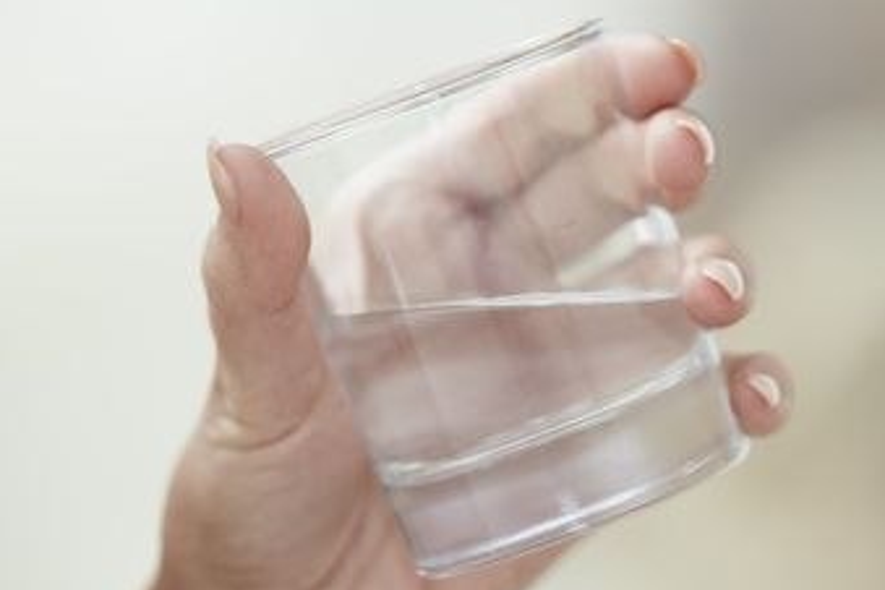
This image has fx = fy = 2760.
Estimate how far from the lens the clear glass tumbler is. [mm] Leave out the unit.
Answer:
535
Quick one: depth of the spot at (317, 170)? [mm] Leave out the unit.
Answer:
535
Let me know the depth of the spot at (372, 531). [mm] Leave out the unit.
Answer:
655
Please give distance of the clear glass tumbler seen at (507, 306) from the spot at (646, 311). [mm] Leave out the unit.
Answer:
31
distance the spot at (372, 531) and the spot at (421, 479)
[mm] Leave out the unit.
Answer:
106
depth from camera for the spot at (646, 311)
[mm] Leave out the unit.
Answer:
550
